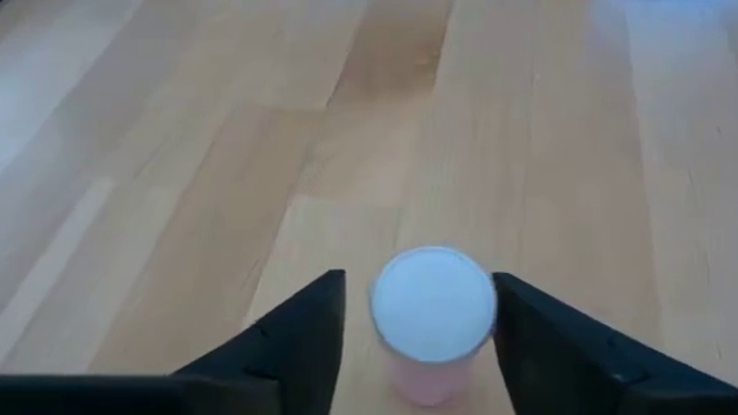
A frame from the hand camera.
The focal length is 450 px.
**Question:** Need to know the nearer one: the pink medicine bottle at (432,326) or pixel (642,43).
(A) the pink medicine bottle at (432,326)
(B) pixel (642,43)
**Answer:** (A) the pink medicine bottle at (432,326)

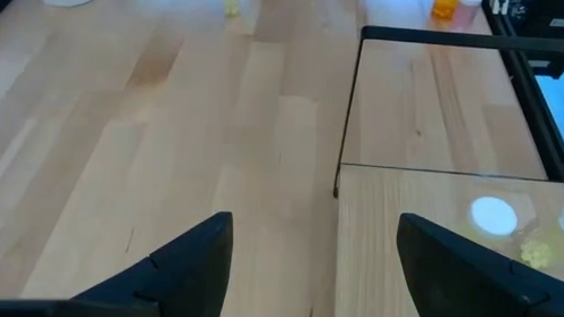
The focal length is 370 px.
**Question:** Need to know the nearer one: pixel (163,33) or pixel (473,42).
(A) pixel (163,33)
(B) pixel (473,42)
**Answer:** (B) pixel (473,42)

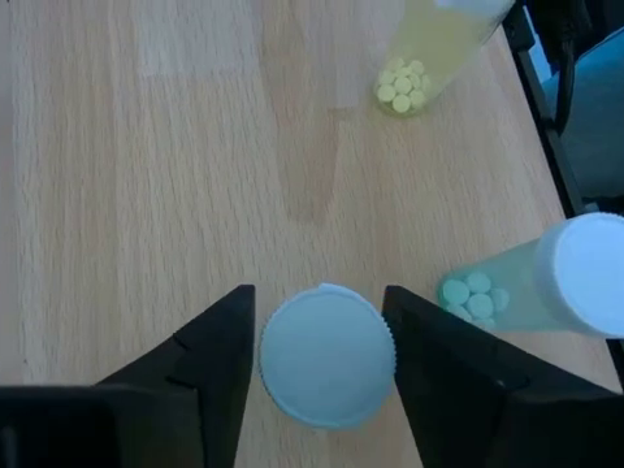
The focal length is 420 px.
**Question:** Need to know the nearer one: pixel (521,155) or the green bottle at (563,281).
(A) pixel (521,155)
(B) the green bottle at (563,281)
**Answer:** (B) the green bottle at (563,281)

